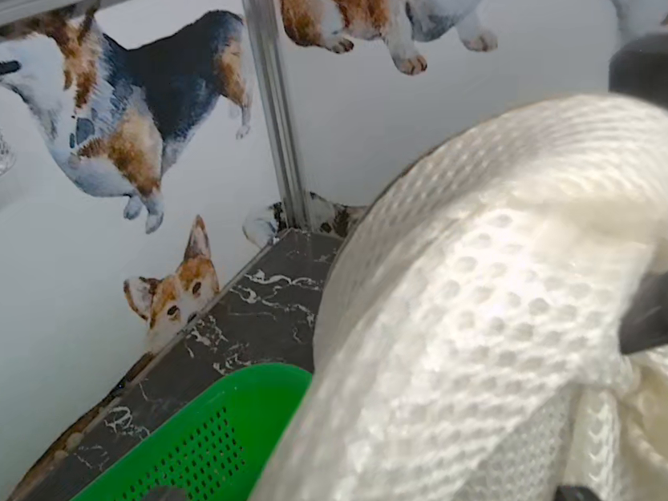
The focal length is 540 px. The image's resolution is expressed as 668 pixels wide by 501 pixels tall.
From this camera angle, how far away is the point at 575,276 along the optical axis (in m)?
0.10

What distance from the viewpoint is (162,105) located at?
2.200ft

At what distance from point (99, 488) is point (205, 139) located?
0.43 metres

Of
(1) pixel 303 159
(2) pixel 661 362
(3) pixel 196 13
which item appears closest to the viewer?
(2) pixel 661 362

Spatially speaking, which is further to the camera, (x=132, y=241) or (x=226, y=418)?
(x=132, y=241)

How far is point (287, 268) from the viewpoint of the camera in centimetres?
82.6

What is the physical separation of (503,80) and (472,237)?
2.003 feet

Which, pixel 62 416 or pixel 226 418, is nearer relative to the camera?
pixel 226 418

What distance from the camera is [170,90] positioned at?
0.68 meters

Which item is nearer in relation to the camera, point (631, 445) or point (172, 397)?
point (631, 445)

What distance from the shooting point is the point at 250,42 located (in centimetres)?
77.3

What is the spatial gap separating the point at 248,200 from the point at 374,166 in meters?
0.20

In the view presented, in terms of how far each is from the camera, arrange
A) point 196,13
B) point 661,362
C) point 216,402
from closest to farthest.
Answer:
point 661,362 → point 216,402 → point 196,13

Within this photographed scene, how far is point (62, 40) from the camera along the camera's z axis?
548 millimetres

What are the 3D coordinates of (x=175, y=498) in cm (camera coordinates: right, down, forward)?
(-2.7, 4.0, 9.9)

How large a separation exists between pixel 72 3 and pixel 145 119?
0.502 ft

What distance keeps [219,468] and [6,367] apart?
237 millimetres

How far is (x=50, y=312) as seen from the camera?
602 millimetres

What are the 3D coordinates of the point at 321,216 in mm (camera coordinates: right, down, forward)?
(-20, -58, 926)

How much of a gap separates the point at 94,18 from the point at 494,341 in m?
0.61

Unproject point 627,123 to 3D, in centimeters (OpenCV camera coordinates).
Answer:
(6.5, -2.6, 11.2)

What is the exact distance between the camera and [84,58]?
0.57 metres

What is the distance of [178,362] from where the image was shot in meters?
0.71
